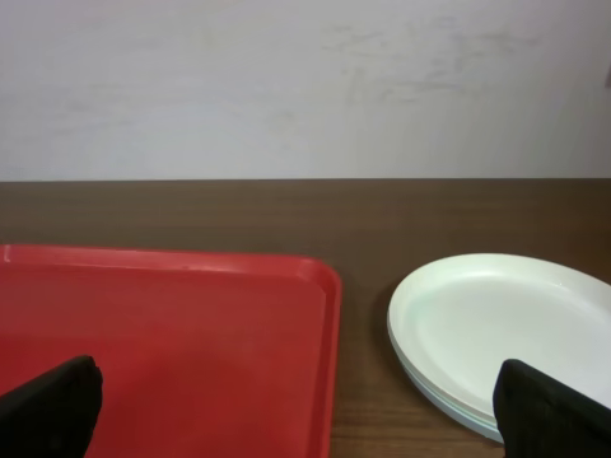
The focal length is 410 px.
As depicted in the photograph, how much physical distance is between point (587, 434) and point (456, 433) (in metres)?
0.221

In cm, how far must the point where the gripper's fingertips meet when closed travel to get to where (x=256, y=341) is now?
24.7

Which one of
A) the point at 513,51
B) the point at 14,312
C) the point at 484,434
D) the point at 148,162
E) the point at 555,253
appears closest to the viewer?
the point at 484,434

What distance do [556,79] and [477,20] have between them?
0.133 meters

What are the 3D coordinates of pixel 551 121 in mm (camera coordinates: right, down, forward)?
(337, -147, 568)

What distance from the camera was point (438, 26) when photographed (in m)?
0.517

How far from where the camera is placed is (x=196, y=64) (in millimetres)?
557

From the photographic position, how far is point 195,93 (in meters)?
0.577

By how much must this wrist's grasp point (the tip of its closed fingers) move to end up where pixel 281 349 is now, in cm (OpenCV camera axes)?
(-1.6, 6.0, 22.9)

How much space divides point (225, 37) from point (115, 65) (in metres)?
0.163

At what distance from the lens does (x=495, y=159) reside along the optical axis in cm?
60.0

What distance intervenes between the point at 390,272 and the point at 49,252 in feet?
1.200

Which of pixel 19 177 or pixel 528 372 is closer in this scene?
pixel 528 372

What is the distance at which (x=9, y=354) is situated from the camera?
32.8cm

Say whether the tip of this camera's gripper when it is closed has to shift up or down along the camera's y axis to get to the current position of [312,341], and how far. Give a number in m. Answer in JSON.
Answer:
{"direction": "down", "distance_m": 0.055}

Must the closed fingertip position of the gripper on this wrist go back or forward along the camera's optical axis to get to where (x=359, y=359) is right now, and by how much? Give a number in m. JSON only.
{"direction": "forward", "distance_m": 0.220}

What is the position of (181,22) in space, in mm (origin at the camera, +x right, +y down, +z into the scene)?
(-162, -270, 531)

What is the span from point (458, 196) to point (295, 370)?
362mm

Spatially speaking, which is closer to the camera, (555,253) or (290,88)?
(555,253)

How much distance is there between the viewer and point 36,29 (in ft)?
1.788

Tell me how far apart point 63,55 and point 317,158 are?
38.4cm

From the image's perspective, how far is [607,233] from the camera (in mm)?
465

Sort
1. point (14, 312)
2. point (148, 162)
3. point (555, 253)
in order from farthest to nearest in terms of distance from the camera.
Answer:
point (148, 162)
point (555, 253)
point (14, 312)

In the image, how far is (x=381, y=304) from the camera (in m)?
0.370

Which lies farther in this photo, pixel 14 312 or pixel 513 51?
pixel 513 51

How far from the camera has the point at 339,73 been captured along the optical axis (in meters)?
0.552

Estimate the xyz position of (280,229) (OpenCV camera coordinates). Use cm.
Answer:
(-3.0, 0.1, 49.5)
